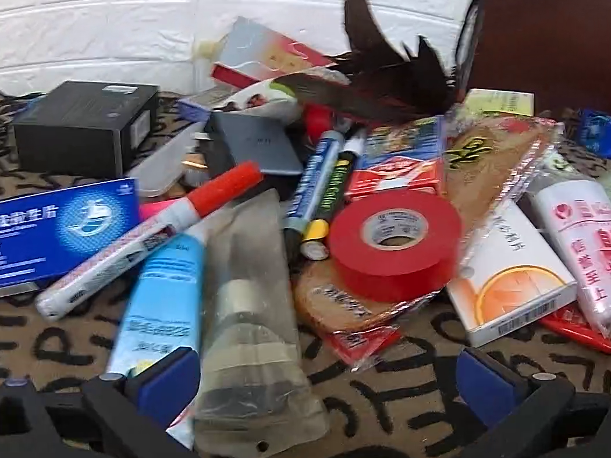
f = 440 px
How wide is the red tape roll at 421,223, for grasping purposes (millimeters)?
about 68 millimeters
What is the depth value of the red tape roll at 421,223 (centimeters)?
about 23.6 centimeters
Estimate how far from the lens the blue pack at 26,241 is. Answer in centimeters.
about 20.9 centimeters
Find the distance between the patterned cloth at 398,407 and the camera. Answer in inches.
about 7.7 inches
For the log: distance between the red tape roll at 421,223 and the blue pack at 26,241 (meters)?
about 0.227 meters
